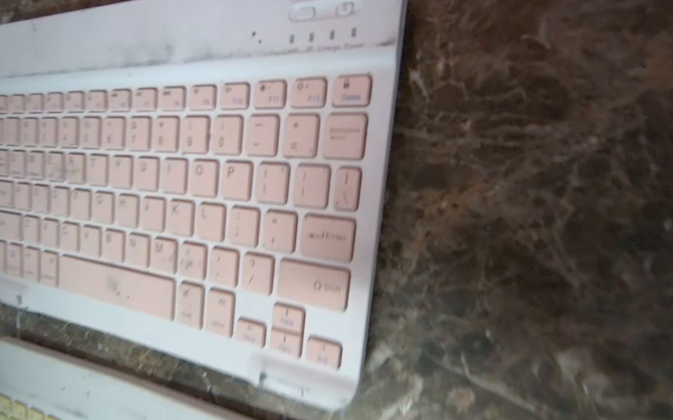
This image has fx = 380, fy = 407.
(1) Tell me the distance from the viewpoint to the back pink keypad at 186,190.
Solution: I'd say 17 cm.
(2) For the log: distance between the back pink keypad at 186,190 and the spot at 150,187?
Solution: About 2 cm, straight-line.
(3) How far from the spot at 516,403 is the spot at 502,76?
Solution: It's about 10 cm.
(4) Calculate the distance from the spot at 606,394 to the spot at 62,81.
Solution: Looks like 27 cm.
